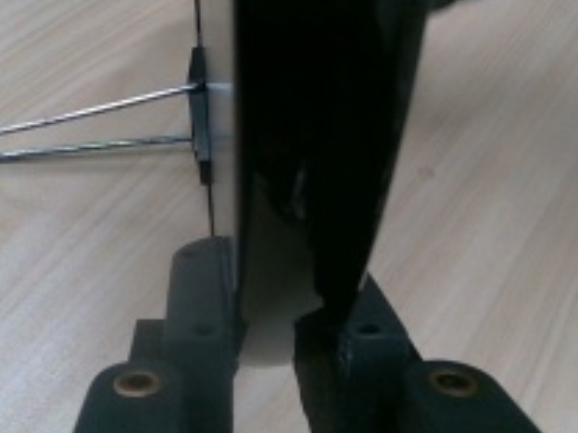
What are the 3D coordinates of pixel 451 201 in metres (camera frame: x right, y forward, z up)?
(0.058, 0.230, 0.005)

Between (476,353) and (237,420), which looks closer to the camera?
(237,420)

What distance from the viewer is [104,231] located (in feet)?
0.603

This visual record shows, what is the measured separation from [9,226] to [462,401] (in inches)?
5.88

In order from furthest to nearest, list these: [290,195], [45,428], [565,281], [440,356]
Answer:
[565,281]
[440,356]
[45,428]
[290,195]

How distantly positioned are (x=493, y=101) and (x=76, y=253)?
182 millimetres

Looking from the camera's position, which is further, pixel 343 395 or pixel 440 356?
pixel 440 356

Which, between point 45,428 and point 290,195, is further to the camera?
point 45,428

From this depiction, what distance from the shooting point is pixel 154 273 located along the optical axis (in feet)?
0.595

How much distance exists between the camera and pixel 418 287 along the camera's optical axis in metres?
0.206

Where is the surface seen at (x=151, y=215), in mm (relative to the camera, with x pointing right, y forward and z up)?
(-45, 192, 0)

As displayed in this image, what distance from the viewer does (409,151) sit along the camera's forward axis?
0.239 m

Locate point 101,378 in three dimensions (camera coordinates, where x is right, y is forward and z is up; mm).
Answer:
(-23, 71, -20)

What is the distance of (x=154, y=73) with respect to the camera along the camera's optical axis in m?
0.224

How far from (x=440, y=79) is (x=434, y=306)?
106 mm

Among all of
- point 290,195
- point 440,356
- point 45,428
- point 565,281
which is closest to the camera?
point 290,195

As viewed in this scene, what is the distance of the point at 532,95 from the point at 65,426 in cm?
22.8

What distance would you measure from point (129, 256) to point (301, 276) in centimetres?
11.9

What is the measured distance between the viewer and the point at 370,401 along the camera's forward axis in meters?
0.079

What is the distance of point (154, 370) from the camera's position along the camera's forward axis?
7.2 centimetres

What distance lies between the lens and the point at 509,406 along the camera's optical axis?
0.071 metres

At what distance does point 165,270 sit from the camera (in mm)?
183

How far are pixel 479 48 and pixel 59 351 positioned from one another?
0.220 meters
